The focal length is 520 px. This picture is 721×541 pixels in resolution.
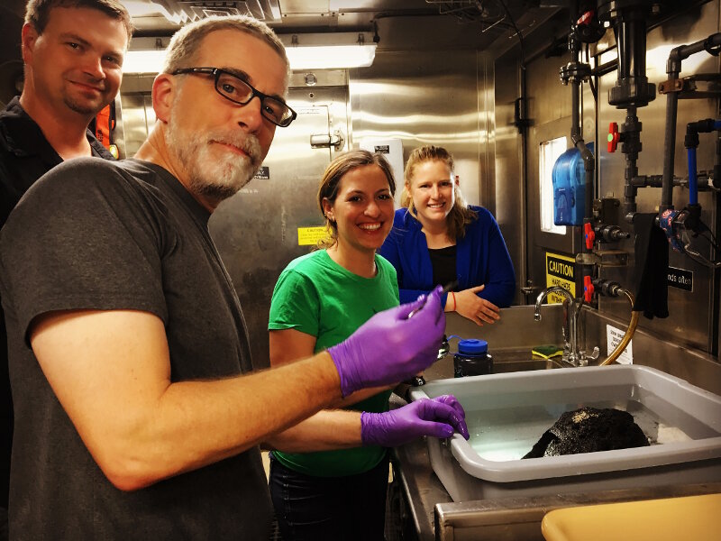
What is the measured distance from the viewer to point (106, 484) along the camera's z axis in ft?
2.68

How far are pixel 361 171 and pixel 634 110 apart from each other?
1030mm

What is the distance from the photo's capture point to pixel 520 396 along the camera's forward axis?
1.50 m

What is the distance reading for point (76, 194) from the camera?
0.74 metres

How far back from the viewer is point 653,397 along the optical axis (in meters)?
1.45

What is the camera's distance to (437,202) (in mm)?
2438

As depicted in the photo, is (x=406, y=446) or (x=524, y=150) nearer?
(x=406, y=446)

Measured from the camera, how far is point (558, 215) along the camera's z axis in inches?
92.4

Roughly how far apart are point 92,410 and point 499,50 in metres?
3.64

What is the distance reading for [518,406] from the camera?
4.86ft

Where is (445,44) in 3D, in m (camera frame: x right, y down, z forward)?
(0.60, -1.58, 3.61)

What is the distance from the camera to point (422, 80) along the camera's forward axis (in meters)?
3.76

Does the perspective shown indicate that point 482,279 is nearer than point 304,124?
Yes

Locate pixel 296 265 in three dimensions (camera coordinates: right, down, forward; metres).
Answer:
(-0.20, -0.02, 1.63)

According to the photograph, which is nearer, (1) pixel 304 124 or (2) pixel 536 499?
(2) pixel 536 499

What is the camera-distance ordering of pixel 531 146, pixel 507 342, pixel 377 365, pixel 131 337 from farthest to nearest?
pixel 531 146
pixel 507 342
pixel 377 365
pixel 131 337

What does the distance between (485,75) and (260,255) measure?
84.1 inches

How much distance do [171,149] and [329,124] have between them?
3034 mm

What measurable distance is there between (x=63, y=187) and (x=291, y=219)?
3212 mm

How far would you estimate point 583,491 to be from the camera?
1.03 meters

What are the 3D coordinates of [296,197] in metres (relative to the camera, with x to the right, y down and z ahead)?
(-0.49, -0.55, 3.94)

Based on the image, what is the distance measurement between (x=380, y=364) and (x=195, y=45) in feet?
2.39

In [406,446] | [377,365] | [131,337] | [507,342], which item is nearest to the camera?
[131,337]
